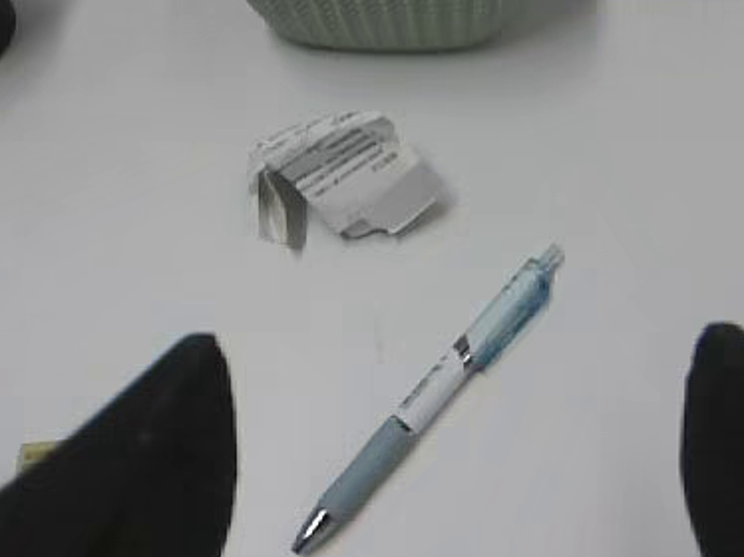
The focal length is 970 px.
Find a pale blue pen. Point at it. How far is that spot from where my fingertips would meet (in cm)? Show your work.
Where the fingertips would meet: pixel (464, 406), depth ≈ 12.1 cm
Pale blue pen: pixel (524, 295), depth ≈ 36.4 cm
Ahead = object depth - fingertip depth = 36.4 - 12.1 = 24.3 cm
Right of the fingertips ≈ 2.0 cm
Down from the fingertips ≈ 1.0 cm
Straight-line distance = sqrt(ahead^2 + right^2 + down^2) = sqrt(24.3^2 + 2.0^2 + 1.0^2) = 24.4 cm
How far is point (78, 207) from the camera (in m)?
0.406
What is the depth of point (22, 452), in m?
0.342
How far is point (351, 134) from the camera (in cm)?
36.9
